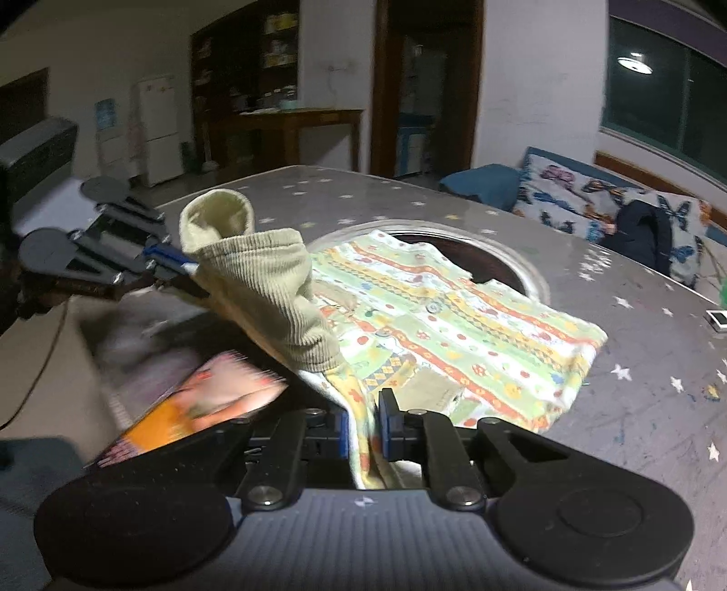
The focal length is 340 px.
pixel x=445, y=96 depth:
339.8 cm.
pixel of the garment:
x=454, y=327
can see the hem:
True.
